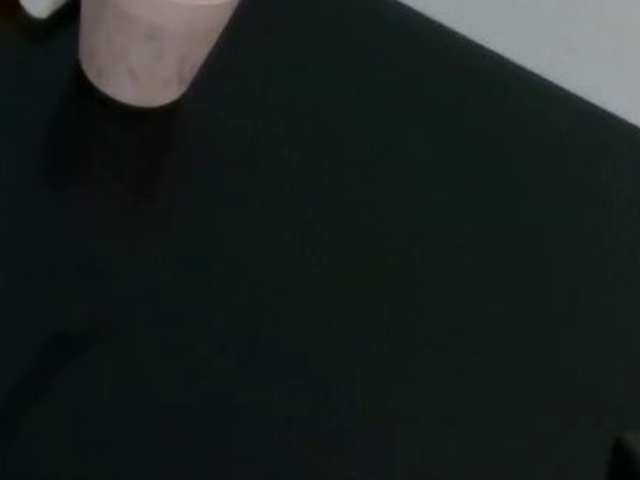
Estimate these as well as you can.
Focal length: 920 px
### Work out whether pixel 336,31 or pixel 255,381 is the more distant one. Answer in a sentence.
Pixel 336,31 is further.

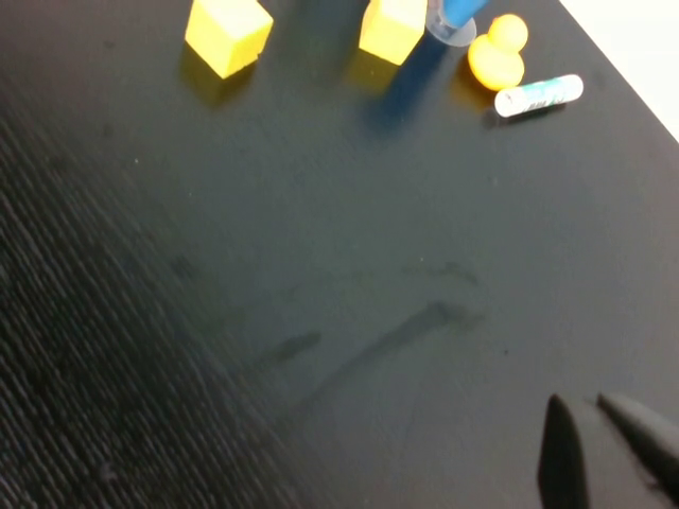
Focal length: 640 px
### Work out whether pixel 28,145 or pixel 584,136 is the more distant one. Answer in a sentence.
Pixel 584,136 is further.

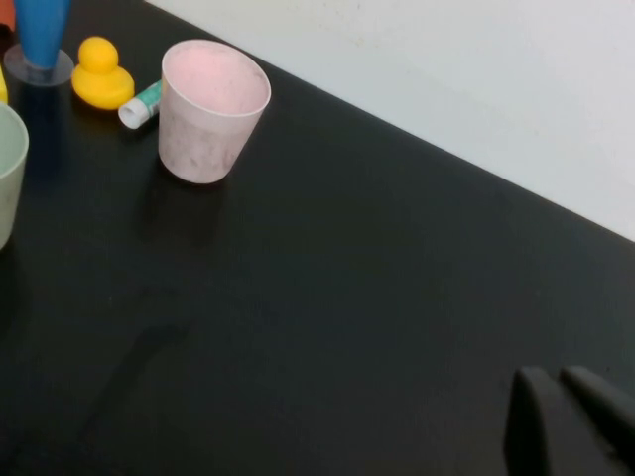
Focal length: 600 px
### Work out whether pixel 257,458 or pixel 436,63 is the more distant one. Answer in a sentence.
Pixel 436,63 is further.

